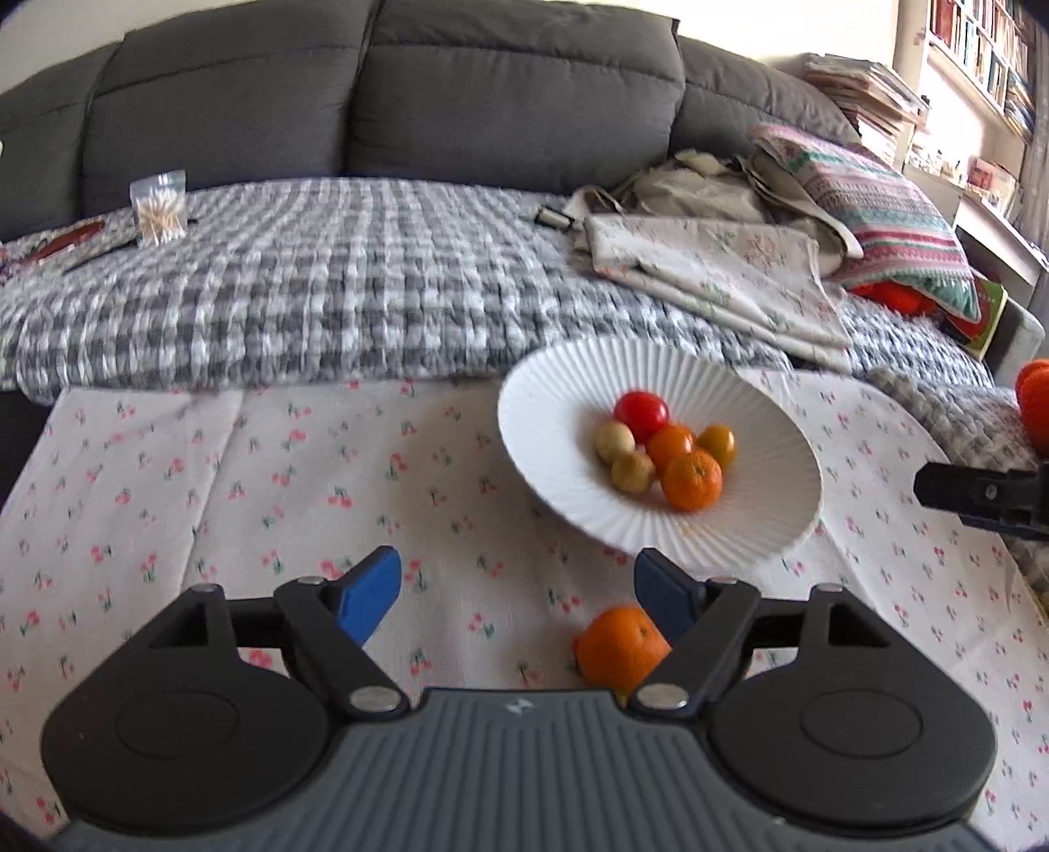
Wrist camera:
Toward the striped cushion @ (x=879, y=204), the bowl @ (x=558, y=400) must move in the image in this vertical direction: up.
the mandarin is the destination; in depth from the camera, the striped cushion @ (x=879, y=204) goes closer
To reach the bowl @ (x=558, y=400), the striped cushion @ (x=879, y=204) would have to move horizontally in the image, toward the left.
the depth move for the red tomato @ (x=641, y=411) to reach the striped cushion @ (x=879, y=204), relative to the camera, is farther
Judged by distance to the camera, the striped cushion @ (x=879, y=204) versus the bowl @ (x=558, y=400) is farther.
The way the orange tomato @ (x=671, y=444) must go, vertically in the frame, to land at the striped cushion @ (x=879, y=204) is up.
